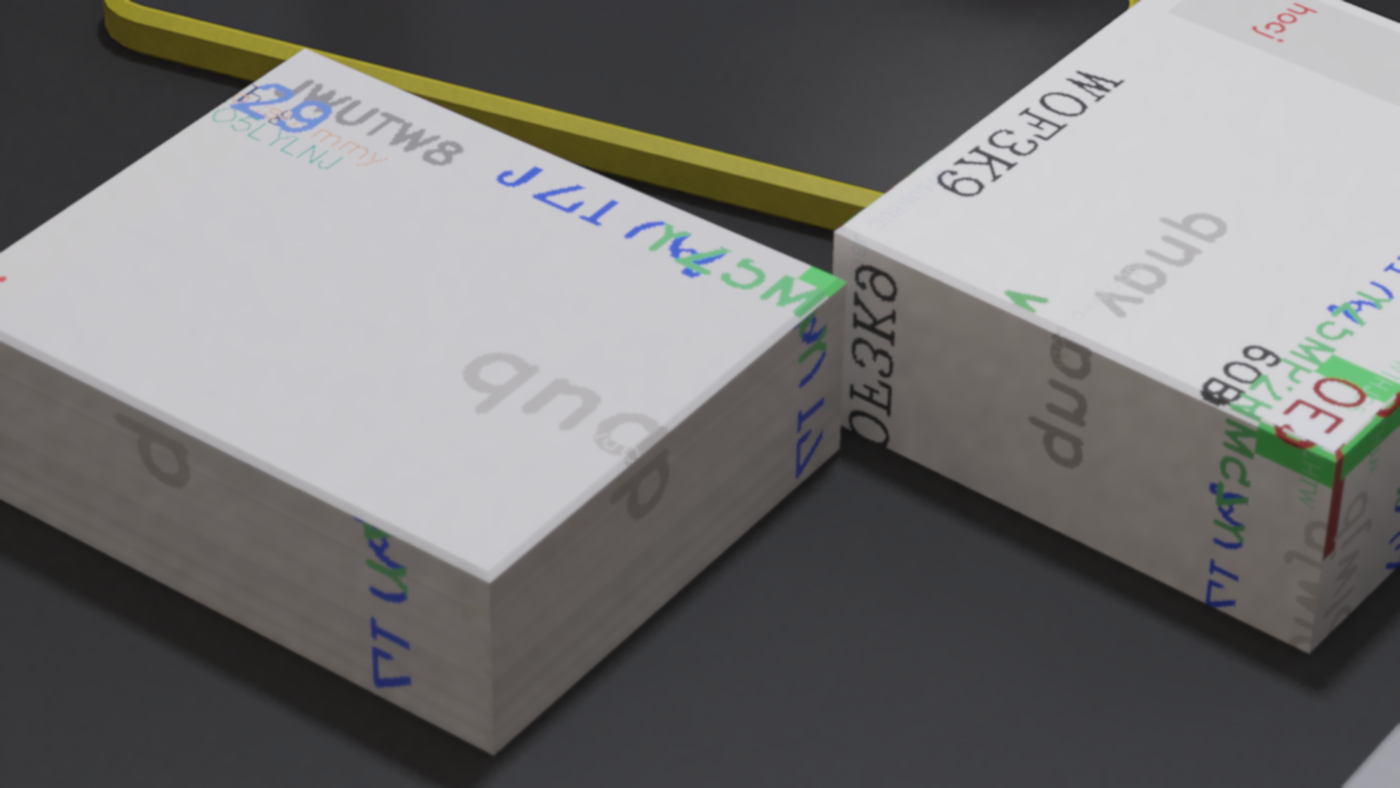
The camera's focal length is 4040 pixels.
the surface at x=397, y=189 to the box at x=407, y=390 straight line:
4.2 centimetres
3D distance between the surface at x=618, y=292 and the surface at x=873, y=172:
6.7 centimetres
the surface at x=863, y=322 depth from viewpoint:
50.6 centimetres
the surface at x=688, y=233–the surface at x=863, y=322 distance:
2.5 centimetres
the surface at x=32, y=249 / the surface at x=849, y=98 distance:
12.4 centimetres
